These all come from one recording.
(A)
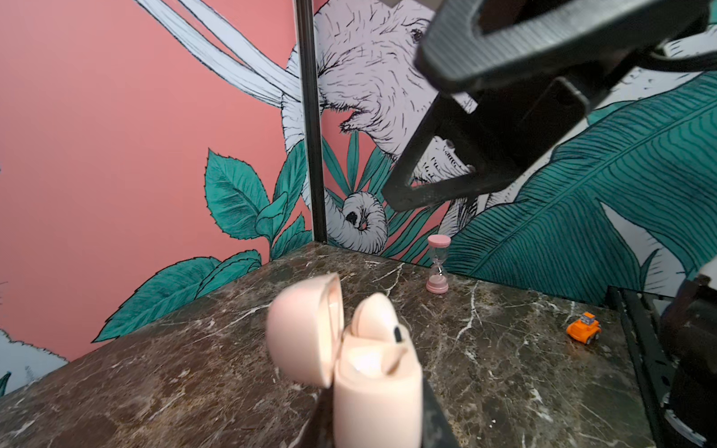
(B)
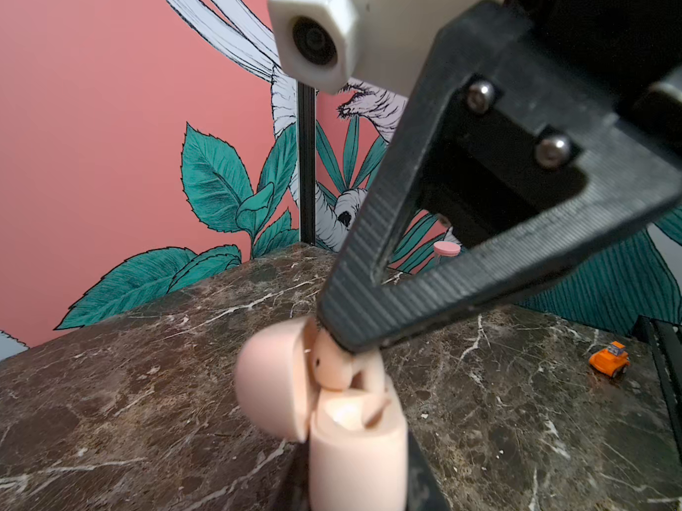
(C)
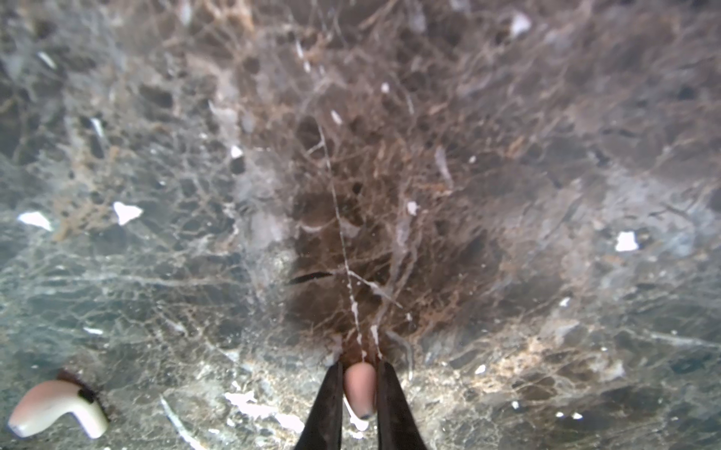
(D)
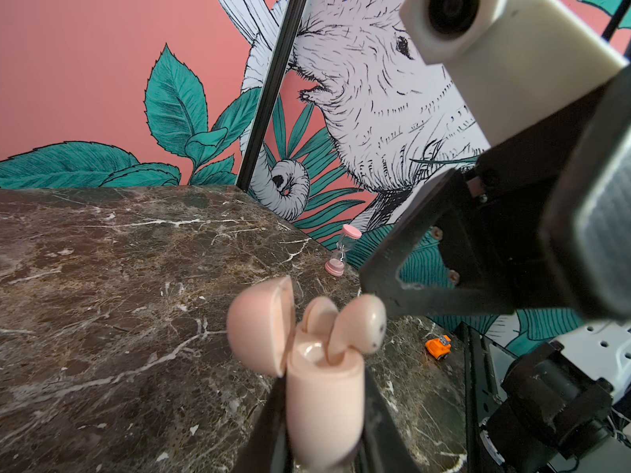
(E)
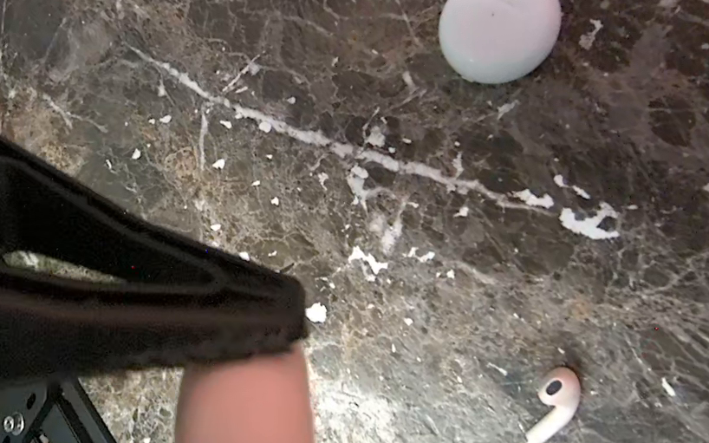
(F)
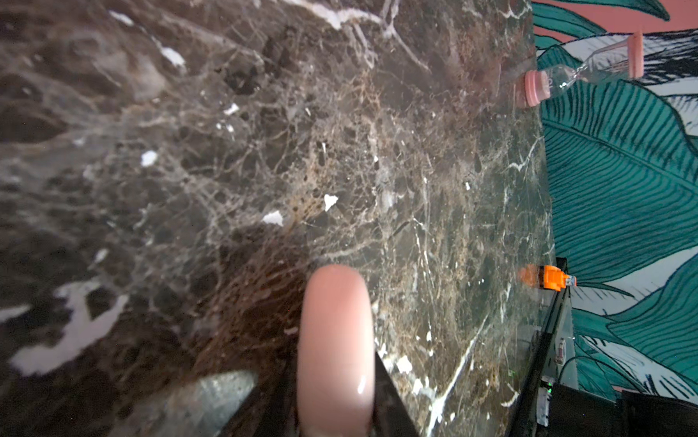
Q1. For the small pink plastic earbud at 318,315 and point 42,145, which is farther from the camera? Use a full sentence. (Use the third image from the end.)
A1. As for the small pink plastic earbud at 318,315 and point 42,145, the farther away is point 42,145.

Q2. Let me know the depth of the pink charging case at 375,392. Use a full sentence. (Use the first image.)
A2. The camera sees the pink charging case at 375,392 at a depth of 2.5 in.

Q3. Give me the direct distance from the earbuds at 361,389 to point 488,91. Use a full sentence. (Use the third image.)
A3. From the earbuds at 361,389 to point 488,91 it is 3.7 in.

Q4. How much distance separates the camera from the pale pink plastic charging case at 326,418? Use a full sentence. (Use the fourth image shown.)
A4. From where the picture was taken, the pale pink plastic charging case at 326,418 is about 2.5 in away.

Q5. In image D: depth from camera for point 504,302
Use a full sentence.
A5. Point 504,302 sits 4.7 in from the camera.

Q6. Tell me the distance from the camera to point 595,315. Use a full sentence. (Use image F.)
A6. From the look of it, point 595,315 is 21.2 in from the camera.

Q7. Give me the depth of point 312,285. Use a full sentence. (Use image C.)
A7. In camera coordinates, point 312,285 has a depth of 3.3 in.

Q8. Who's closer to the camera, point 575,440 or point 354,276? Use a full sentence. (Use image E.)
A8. From the camera's viewpoint, the closer of point 575,440 and point 354,276 is point 575,440.

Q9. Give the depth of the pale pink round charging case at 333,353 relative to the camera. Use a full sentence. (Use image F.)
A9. The image puts the pale pink round charging case at 333,353 at a depth of 2.6 in.

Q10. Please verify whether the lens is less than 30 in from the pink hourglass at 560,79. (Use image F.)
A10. yep

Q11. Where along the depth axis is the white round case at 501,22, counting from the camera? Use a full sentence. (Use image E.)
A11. The depth at the white round case at 501,22 is 10.4 in.

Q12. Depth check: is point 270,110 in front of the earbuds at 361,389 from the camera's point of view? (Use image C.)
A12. yep

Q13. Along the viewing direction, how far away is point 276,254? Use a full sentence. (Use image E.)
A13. The image puts point 276,254 at a depth of 12.4 in.

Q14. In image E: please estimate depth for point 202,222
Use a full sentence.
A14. The range from the camera to point 202,222 is 13.3 in.

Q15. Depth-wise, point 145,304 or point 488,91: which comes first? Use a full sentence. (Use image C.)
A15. Measured from the camera, the closer of point 145,304 and point 488,91 is point 488,91.

